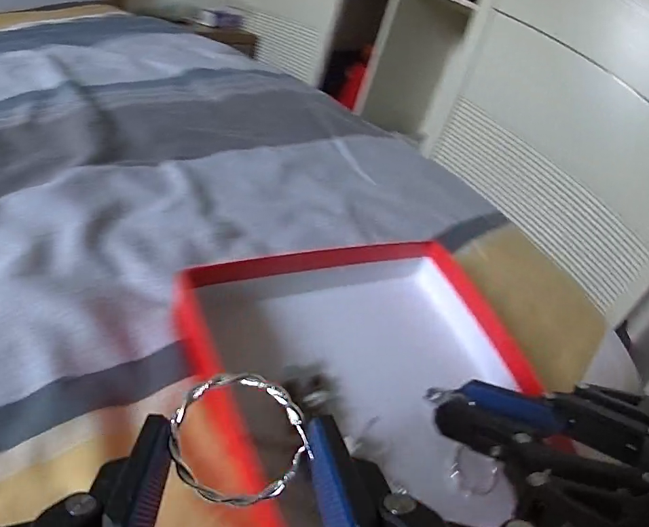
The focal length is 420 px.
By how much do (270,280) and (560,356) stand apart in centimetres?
28.0

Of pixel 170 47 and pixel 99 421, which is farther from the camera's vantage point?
pixel 170 47

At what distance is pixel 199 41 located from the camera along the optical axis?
0.782 m

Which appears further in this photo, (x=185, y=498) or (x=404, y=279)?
(x=404, y=279)

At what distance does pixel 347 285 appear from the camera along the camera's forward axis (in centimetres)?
30.6

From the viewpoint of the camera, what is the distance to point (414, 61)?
1.474 m

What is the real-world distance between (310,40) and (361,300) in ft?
4.717

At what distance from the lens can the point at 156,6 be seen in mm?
1534

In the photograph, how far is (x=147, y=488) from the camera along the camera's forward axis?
80 millimetres

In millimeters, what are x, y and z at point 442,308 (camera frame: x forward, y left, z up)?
(327, -96, -34)

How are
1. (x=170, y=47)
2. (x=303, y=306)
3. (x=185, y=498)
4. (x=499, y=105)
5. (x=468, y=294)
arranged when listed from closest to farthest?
(x=185, y=498) → (x=303, y=306) → (x=468, y=294) → (x=170, y=47) → (x=499, y=105)

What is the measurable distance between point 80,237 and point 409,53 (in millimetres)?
1506

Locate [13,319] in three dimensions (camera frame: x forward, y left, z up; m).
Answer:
(0.188, 0.175, -0.027)

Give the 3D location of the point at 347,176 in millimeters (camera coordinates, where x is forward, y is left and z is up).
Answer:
(433, -26, 91)

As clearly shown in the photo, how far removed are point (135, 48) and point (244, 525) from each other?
803mm

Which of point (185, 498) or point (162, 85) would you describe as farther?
point (162, 85)

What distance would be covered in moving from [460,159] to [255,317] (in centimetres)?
109.2

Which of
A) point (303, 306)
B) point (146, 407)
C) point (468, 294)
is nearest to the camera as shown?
point (146, 407)

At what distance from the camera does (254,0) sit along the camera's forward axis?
1.572 m

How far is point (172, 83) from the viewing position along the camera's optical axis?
536mm

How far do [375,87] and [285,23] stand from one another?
0.461 meters

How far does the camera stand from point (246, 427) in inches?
7.94

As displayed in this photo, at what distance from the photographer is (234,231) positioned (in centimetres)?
30.8
